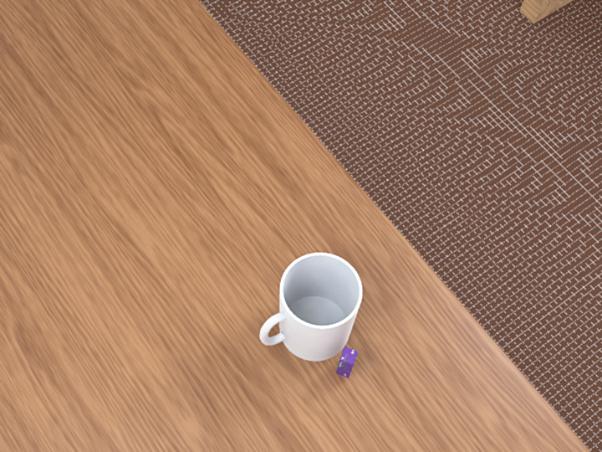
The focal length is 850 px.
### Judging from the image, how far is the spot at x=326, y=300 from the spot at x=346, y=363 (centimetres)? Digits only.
11.4

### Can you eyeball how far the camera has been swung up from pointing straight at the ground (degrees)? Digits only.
28

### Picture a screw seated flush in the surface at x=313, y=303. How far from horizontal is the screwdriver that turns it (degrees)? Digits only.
90

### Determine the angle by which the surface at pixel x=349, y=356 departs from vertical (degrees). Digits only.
90

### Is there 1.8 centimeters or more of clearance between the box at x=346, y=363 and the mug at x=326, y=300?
no

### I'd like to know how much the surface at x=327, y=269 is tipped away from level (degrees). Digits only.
89

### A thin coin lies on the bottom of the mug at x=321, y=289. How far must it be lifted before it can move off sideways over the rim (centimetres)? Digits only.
11.8

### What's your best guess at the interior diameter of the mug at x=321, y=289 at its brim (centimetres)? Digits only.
9.1

